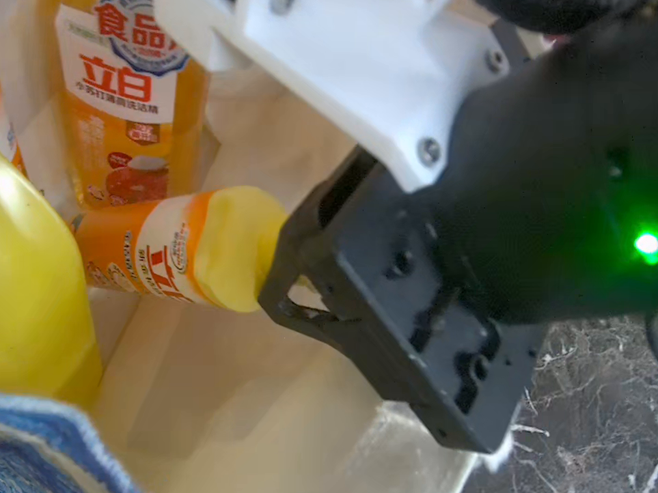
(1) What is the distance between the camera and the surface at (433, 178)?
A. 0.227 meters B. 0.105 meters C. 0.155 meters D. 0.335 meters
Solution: B
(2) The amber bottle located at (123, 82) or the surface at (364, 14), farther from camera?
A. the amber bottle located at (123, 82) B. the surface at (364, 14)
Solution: A
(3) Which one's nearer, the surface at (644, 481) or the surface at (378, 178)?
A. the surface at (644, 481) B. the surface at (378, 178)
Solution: B
